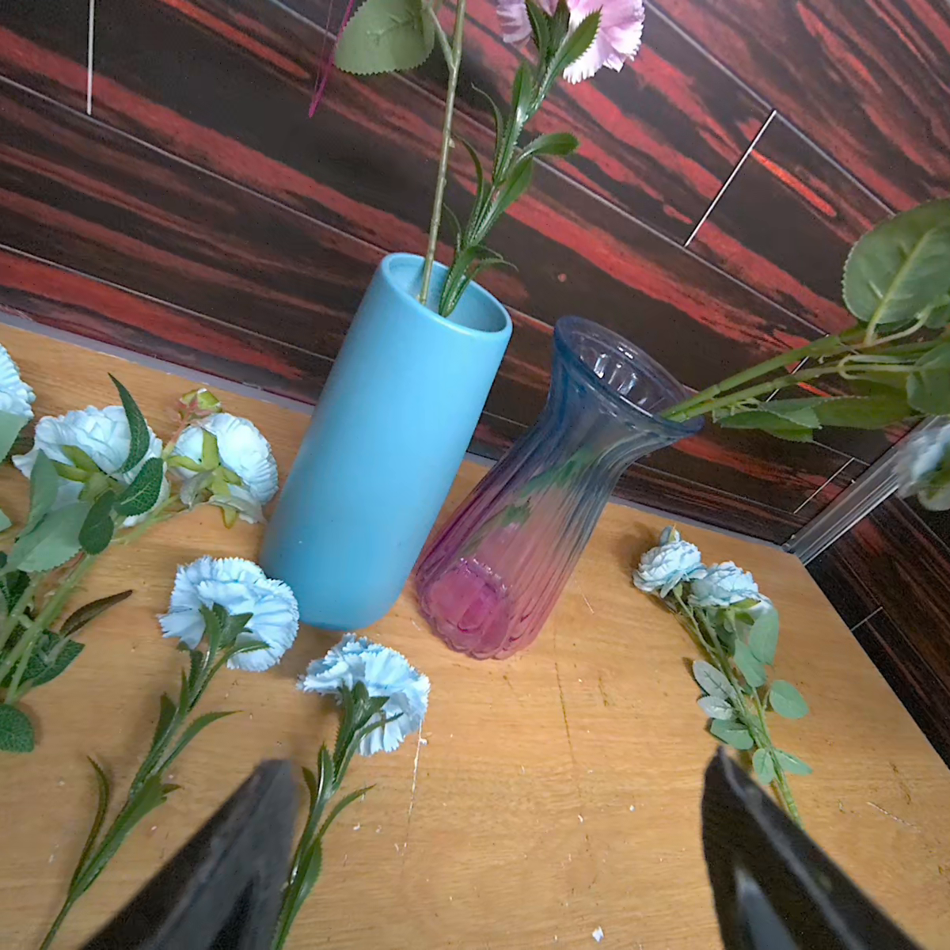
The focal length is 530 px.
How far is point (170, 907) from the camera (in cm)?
6.2
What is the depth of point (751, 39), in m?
0.383
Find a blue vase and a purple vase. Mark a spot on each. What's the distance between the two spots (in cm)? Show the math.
Blue vase: pixel (416, 364), depth ~ 24.8 cm
Purple vase: pixel (495, 565), depth ~ 34.7 cm
Offset in the image plane ~ 11.0 cm
Depth offset = 34.7 - 24.8 = 9.9 cm
Straight-line distance = sqrt(offset in the image plane**2 + depth offset**2) = sqrt(11.0**2 + 9.9**2) = 14.8 cm
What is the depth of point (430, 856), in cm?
28.6
